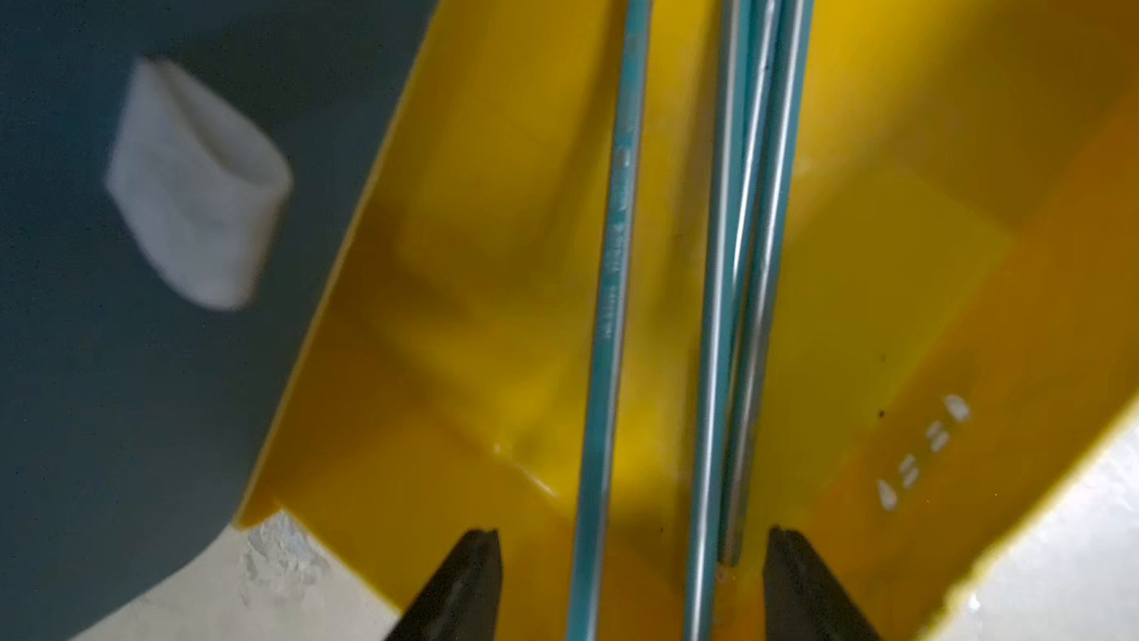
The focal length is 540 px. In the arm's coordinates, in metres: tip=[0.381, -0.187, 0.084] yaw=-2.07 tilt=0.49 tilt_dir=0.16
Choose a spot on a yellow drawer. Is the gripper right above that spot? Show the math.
Yellow drawer: pixel (1061, 115)
Where the gripper would land: (692, 460)
Offset right in the image ≈ 0.078 m
Offset up in the image ≈ 0.077 m
Image right, in the arm's axes = (cos(yaw), sin(yaw)) = (cos(-2.07), sin(-2.07)) = (-0.479, -0.878)
Image up, in the arm's axes = (-sin(yaw), cos(yaw)) = (0.878, -0.479)
Move = offset right × image right + offset up × image up = 0.078 × (-0.479, -0.878) + 0.077 × (0.878, -0.479) = (0.030, -0.105) m
Goal = tip + move = (0.381, -0.187) + (0.030, -0.105) = (0.411, -0.292) m
Distance to move = √(0.030² + (-0.105)²) = 0.109 m
Lined up (within 0.02 m)? 0.109 ≥ 0.02, so no
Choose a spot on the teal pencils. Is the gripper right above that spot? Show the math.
Teal pencils: pixel (749, 199)
Where the gripper would land: (692, 460)
Offset right in the image ≈ 0.011 m
Offset up in the image ≈ 0.059 m
Image right, in the arm's axes = (cos(yaw), sin(yaw)) = (cos(-2.07), sin(-2.07)) = (-0.479, -0.878)
Image up, in the arm's axes = (-sin(yaw), cos(yaw)) = (0.878, -0.479)
Move = offset right × image right + offset up × image up = 0.011 × (-0.479, -0.878) + 0.059 × (0.878, -0.479) = (0.047, -0.038) m
Goal = tip + move = (0.381, -0.187) + (0.047, -0.038) = (0.428, -0.225) m
Distance to move = √(0.047² + (-0.038)²) = 0.060 m
Lined up (within 0.02 m)? 0.060 ≥ 0.02, so no
